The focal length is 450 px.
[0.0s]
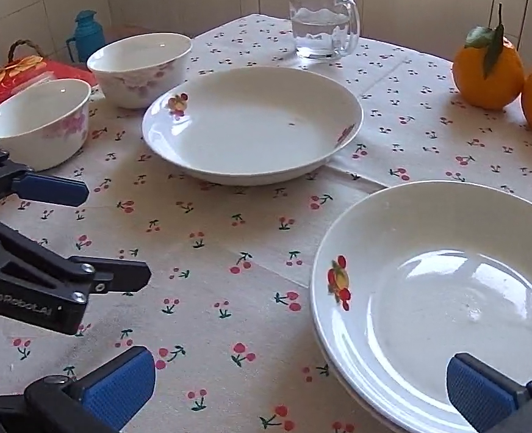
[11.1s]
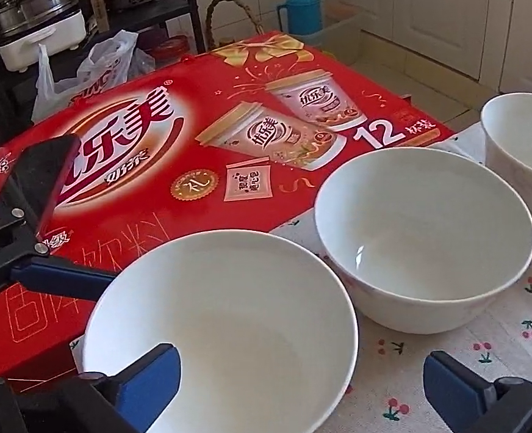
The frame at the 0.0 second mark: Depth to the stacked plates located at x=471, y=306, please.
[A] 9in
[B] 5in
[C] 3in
A
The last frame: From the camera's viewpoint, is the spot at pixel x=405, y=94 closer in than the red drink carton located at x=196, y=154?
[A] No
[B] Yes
A
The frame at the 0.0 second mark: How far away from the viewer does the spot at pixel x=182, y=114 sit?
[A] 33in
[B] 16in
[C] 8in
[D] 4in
B
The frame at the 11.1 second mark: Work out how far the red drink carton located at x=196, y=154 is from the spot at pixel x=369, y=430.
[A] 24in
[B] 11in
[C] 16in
B
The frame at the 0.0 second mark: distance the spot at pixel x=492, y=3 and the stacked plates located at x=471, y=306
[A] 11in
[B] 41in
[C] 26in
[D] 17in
B
